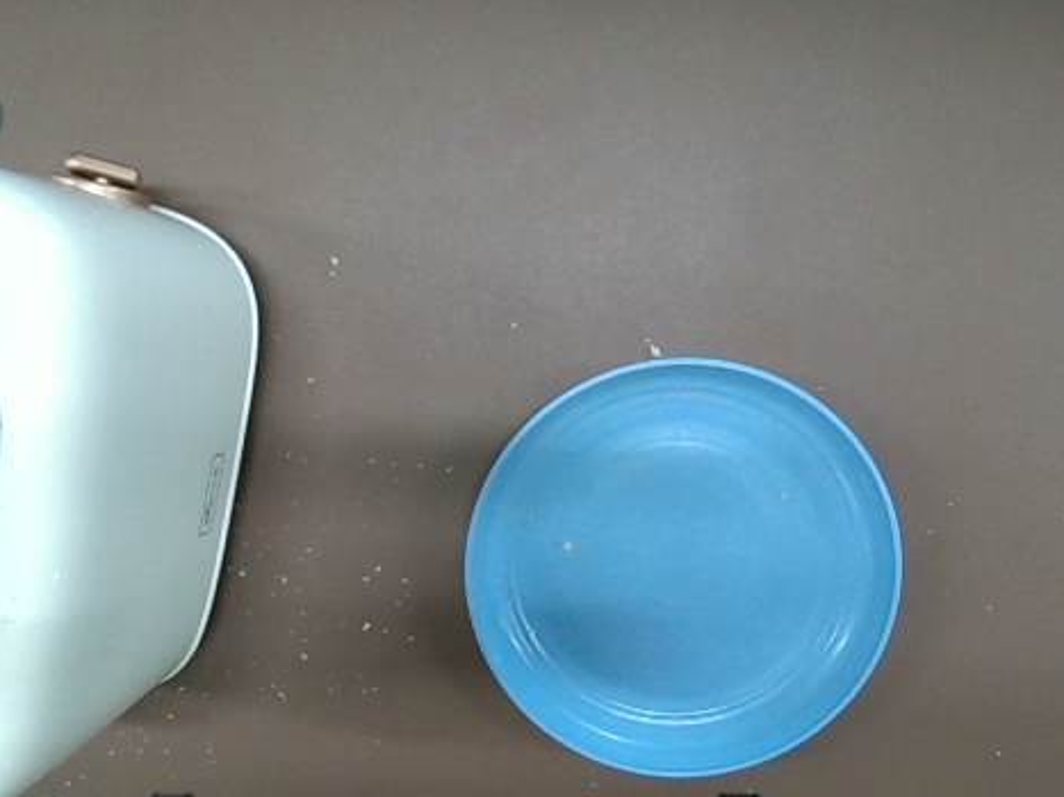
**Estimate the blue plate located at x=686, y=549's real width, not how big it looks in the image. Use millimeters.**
198 mm

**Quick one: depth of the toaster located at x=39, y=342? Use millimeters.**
265 mm

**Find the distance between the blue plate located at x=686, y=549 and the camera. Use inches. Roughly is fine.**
17 in

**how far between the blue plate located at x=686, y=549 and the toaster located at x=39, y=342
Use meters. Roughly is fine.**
0.28 m

